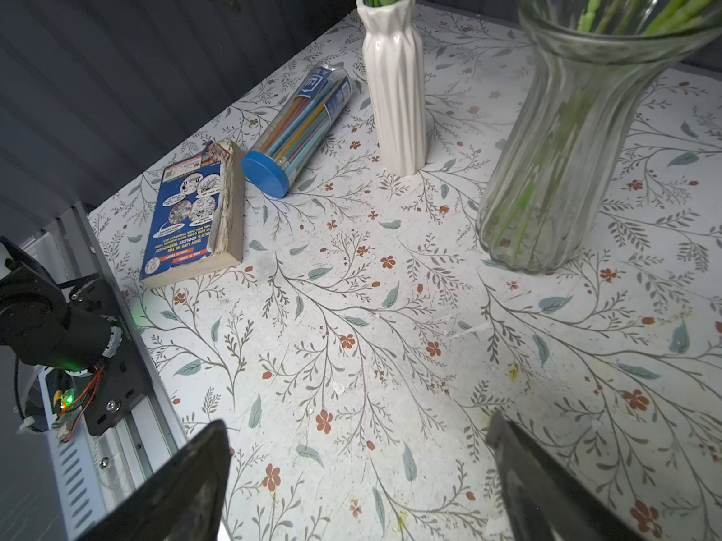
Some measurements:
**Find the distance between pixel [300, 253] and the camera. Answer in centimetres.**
The camera is 38.5 centimetres from pixel [300, 253].

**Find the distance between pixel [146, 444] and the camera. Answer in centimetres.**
The camera is 32.1 centimetres from pixel [146, 444].

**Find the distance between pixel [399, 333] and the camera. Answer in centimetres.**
The camera is 31.2 centimetres from pixel [399, 333].

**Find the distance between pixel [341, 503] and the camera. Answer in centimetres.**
The camera is 26.0 centimetres from pixel [341, 503].

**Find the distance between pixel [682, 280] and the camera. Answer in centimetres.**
The camera is 27.4 centimetres from pixel [682, 280].

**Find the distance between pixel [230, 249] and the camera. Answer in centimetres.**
The camera is 38.4 centimetres from pixel [230, 249].

